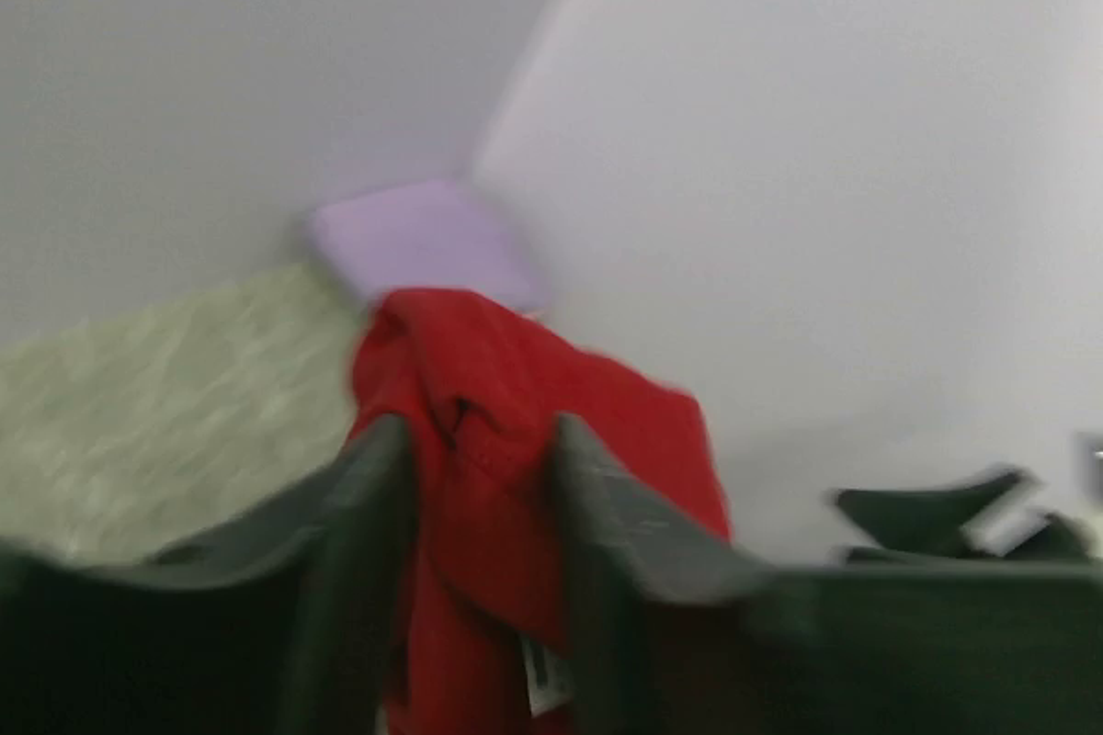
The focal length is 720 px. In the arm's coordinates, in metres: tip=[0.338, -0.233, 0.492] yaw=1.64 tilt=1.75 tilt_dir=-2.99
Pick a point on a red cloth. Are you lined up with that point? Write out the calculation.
Red cloth: at (480, 381)
Spot straight below the gripper: (483, 426)
Gap right in the image ≈ -0.006 m
Gap up in the image ≈ -0.005 m, ignoring height (the point only appears above the landing spot because of the viewpoint)
Image right, in the arm's axes = (cos(yaw), sin(yaw)) = (cos(1.64), sin(1.64)) = (-0.069, 0.998)
Image up, in the arm's axes = (-sin(yaw), cos(yaw)) = (-0.998, -0.069)
Move = gap right × image right + gap up × image up = -0.006 × (-0.069, 0.998) + (-0.005) × (-0.998, -0.069) = (0.005, -0.006) m
New position = tip + move = (0.338, -0.233) + (0.005, -0.006) = (0.343, -0.239) m
Distance to move = √(0.005² + (-0.006)²) = 0.008 m
Lined up (within 0.02 m)? 0.008 < 0.02, so yes
